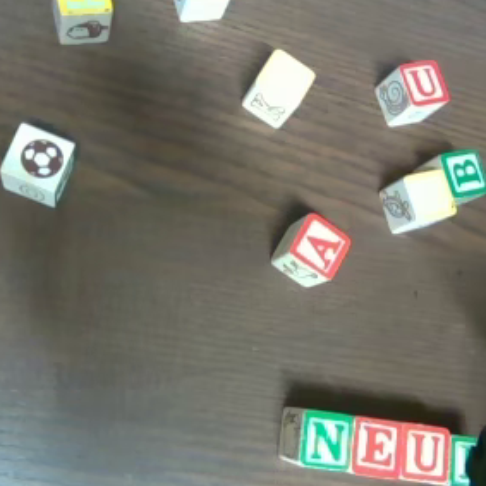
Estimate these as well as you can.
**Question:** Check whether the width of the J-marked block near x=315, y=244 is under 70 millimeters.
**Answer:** Yes.

